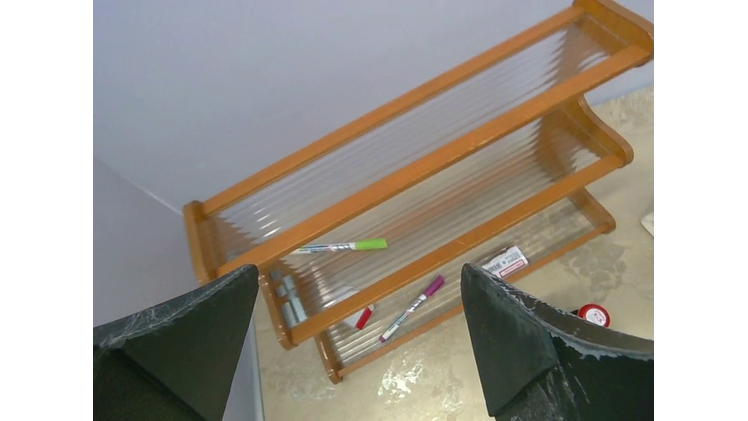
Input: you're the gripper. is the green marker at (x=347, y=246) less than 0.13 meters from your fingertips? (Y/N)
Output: N
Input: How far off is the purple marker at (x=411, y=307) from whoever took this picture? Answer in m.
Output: 0.547
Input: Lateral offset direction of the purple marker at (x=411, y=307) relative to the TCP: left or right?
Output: right
